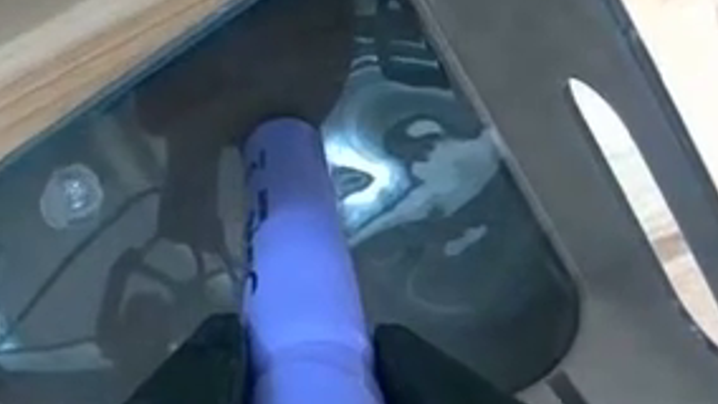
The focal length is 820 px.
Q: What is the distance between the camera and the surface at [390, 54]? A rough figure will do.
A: 7 inches
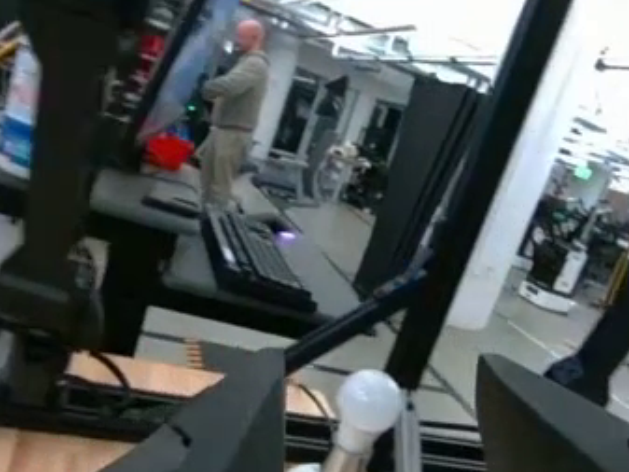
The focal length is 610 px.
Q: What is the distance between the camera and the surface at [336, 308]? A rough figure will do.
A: 37 inches
